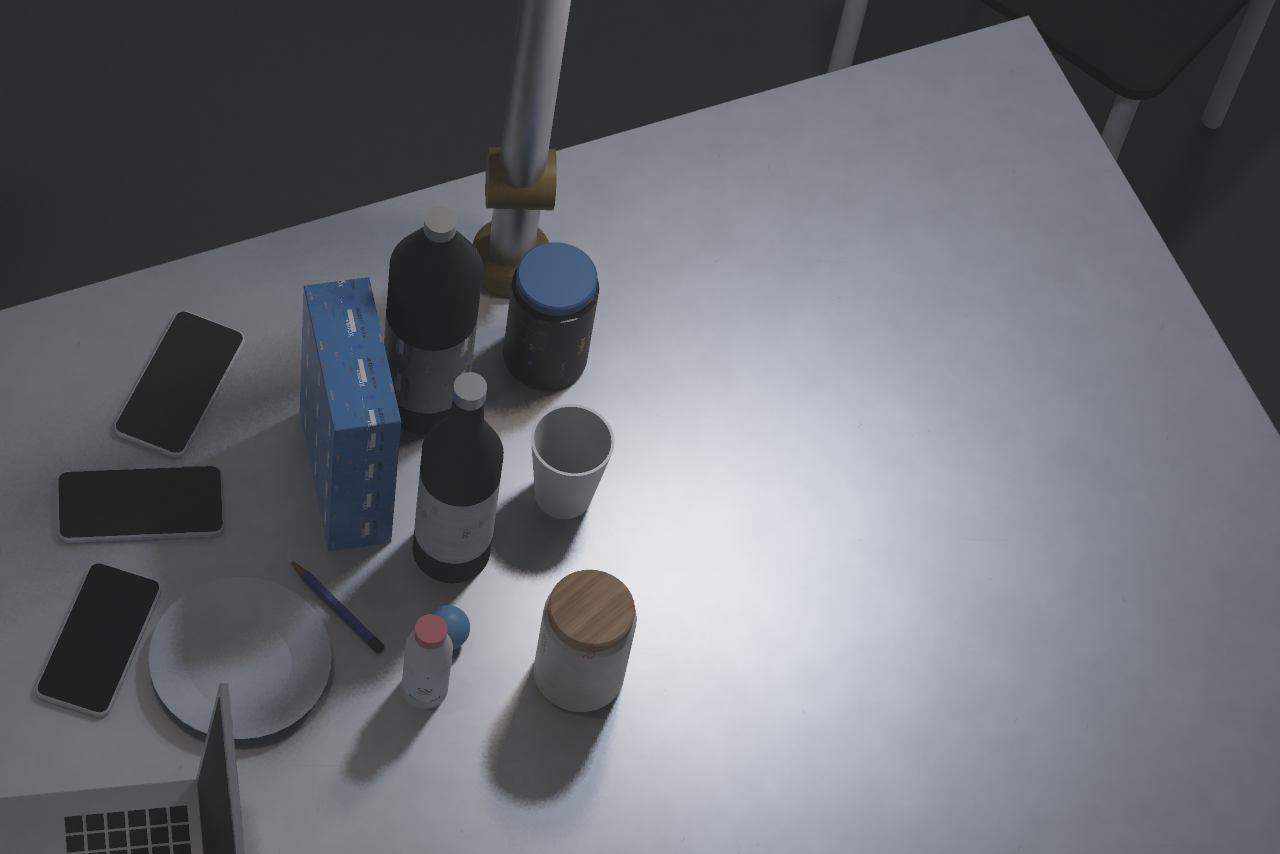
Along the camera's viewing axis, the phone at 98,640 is 303 centimeters out.
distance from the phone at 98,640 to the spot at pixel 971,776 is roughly 84 centimeters
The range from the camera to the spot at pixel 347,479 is 300 centimeters.
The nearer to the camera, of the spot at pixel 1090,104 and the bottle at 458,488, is the bottle at 458,488.
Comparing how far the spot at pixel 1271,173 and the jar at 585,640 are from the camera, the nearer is the jar at 585,640.
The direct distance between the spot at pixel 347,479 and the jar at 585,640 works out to 27 centimeters.
